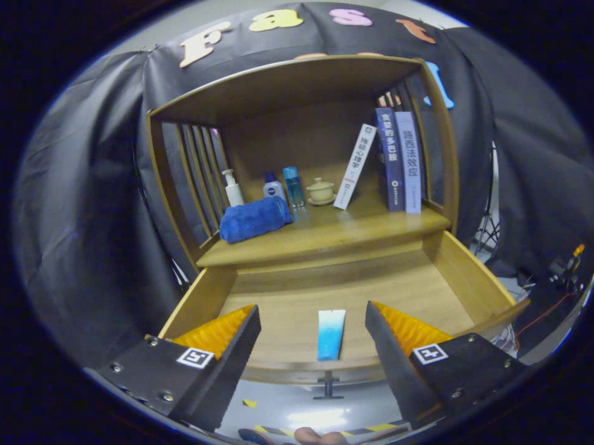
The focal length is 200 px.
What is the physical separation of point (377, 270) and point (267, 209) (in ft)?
0.97

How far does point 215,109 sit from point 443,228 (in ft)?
2.00

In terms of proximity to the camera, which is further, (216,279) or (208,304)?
(216,279)

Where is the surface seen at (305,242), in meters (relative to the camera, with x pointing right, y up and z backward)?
(0.015, -0.043, -0.381)

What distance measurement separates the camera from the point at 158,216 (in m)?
0.67

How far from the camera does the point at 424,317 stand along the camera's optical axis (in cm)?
25.3

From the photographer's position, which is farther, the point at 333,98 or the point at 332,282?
the point at 333,98

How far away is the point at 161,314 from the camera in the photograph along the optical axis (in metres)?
0.56

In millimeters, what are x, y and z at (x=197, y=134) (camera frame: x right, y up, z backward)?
(-287, 286, -472)

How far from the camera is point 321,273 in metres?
0.46

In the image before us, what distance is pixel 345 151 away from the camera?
607 millimetres

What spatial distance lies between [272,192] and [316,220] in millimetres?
212

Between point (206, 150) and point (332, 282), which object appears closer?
point (332, 282)

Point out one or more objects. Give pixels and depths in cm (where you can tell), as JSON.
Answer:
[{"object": "countertop", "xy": [322, 238], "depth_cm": 38.4}, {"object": "small flat tube", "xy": [331, 334]}, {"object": "folded blue towel", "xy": [255, 219], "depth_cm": 45.1}, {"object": "lidded cup", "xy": [320, 191], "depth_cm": 55.3}]

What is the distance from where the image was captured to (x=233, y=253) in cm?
39.6

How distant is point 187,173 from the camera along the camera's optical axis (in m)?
0.41

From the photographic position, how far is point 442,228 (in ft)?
1.06

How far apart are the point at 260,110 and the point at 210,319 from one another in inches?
25.58
